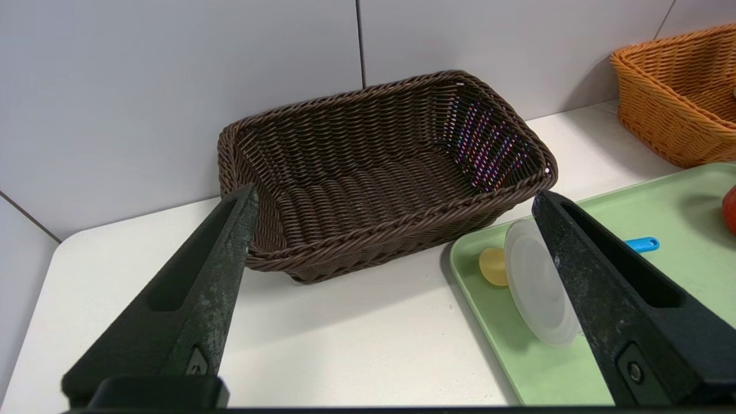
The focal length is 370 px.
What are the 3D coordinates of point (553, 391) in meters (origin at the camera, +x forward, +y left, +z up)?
(0.299, -0.151, -0.148)

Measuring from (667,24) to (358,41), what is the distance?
422mm

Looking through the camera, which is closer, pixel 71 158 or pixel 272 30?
pixel 272 30

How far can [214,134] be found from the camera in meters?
0.413

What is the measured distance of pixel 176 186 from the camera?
44.9cm

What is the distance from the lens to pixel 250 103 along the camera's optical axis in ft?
1.311

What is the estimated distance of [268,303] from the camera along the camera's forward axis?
0.374m

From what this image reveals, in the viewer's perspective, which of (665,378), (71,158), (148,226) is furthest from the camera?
(148,226)

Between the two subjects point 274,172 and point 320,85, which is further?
point 274,172

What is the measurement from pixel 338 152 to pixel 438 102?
135 millimetres

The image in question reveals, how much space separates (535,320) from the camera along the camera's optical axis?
1.033 ft

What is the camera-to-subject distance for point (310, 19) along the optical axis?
1.163ft

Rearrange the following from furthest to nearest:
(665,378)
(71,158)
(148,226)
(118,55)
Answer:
(148,226) → (71,158) → (118,55) → (665,378)

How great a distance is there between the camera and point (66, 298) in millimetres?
397

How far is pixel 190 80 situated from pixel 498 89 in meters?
0.367

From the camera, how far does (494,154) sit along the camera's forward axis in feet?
1.327

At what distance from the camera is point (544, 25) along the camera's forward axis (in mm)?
432

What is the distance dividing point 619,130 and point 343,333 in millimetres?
464

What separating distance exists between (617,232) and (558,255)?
356 millimetres

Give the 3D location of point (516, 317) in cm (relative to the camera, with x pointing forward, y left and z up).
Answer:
(34.0, -13.7, -9.9)

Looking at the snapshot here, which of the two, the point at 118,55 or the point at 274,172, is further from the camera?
the point at 274,172

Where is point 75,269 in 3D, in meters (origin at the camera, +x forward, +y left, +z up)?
(0.421, 0.336, -0.069)

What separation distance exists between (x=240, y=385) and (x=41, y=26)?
341 mm
